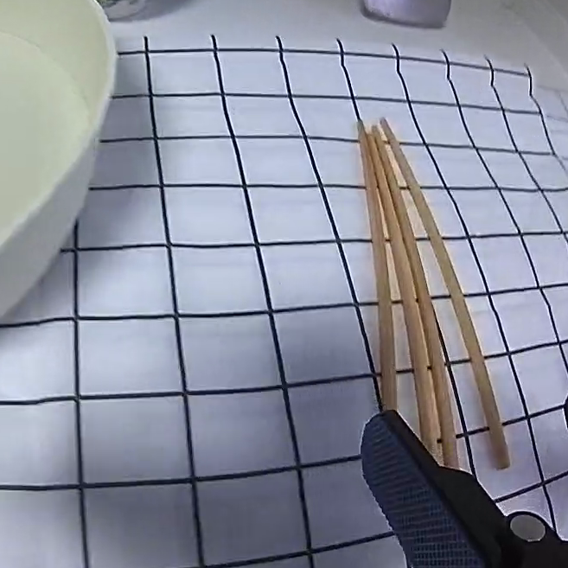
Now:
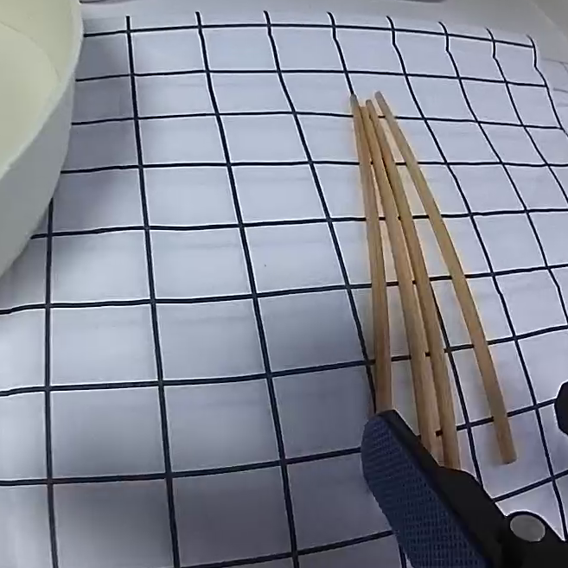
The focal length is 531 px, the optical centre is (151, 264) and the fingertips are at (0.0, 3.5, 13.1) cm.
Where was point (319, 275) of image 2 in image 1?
[329, 293]
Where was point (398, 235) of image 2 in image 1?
[402, 256]
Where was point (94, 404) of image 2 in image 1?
[122, 412]
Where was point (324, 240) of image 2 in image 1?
[333, 260]
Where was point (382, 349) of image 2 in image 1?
[387, 363]
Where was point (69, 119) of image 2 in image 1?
[96, 140]
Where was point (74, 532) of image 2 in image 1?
[104, 534]
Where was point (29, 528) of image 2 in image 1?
[61, 531]
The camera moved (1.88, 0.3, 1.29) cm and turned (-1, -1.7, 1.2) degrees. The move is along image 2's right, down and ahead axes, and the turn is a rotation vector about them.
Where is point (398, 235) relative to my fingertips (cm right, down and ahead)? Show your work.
Match in image 1: (402, 256)
Lens distortion: too large to triangulate
Estimated depth ≈ 25.7 cm
Right of the camera ≈ 13.0 cm
Down from the camera ≈ -1.5 cm
From the fingertips = (right, down, depth) − fingertips = (13.0, -1.5, 25.7) − (0.0, 3.5, 13.1) = (13.0, -5.0, 12.6) cm
Between the fingers? no
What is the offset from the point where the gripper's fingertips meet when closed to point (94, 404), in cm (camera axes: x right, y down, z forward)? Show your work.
Match in image 1: (122, 412)
Lens distortion: small
With the camera's turn undone = (122, 412) rotated by (1, 1.7, -1.2) degrees = (141, 402)
Disparity in x = 141 − 94 = 47 px
Pixels from centre = 141 − 151 = -10 px
Depth = (focal length × move right − pixels from centre × move ahead) ÷ disparity = (531 × 1.88 − (-10) × 1.29) ÷ 47 = (998.28 − (-12.9)) ÷ 47 = 1011.18 ÷ 47 = 21.5 cm
Right of the camera ≈ -2.4 cm
Down from the camera ≈ 5.8 cm
From the fingertips = (right, down, depth) − fingertips = (-2.4, 5.8, 21.5) − (0.0, 3.5, 13.1) = (-2.4, 2.3, 8.4) cm
Between the fingers? no
